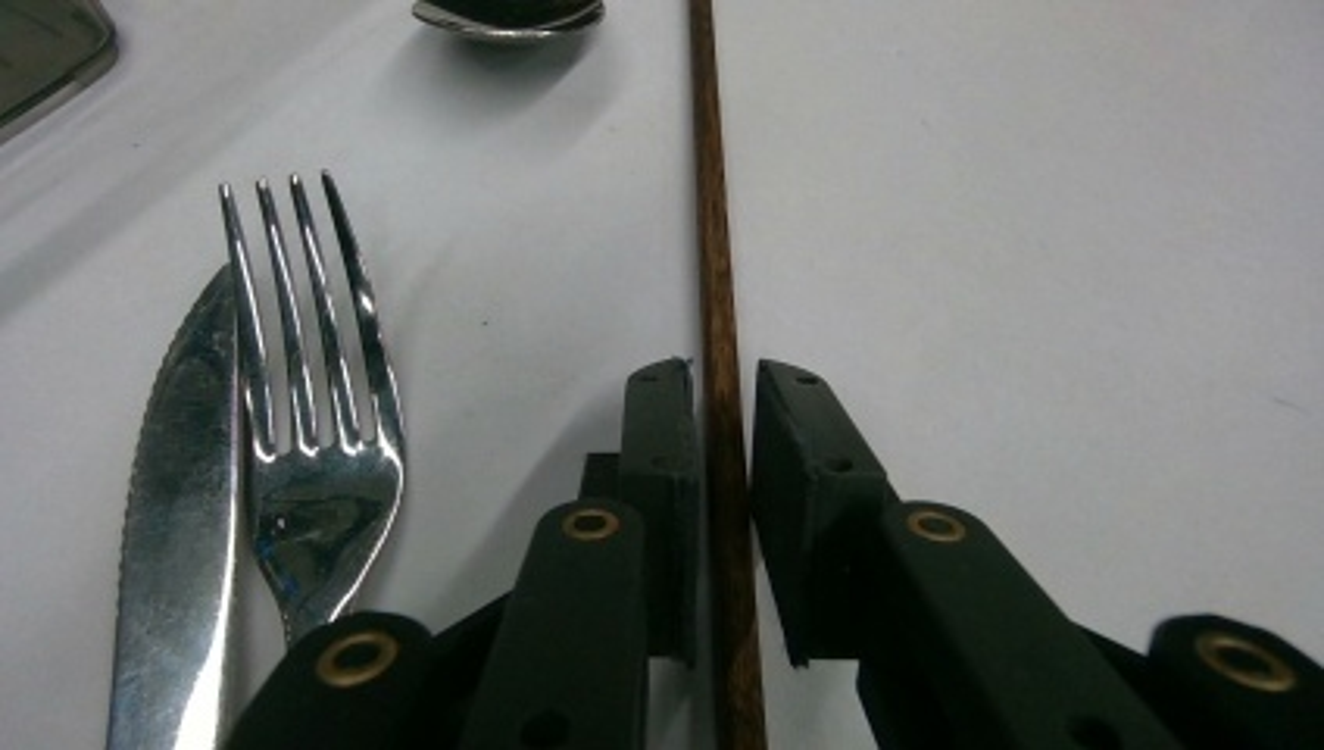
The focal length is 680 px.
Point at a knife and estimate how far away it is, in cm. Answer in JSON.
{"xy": [182, 517], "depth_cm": 9.5}
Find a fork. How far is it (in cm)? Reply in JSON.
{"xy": [323, 492], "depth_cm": 10.1}
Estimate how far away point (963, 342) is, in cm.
12.6
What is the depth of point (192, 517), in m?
0.095
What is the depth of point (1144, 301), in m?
0.134
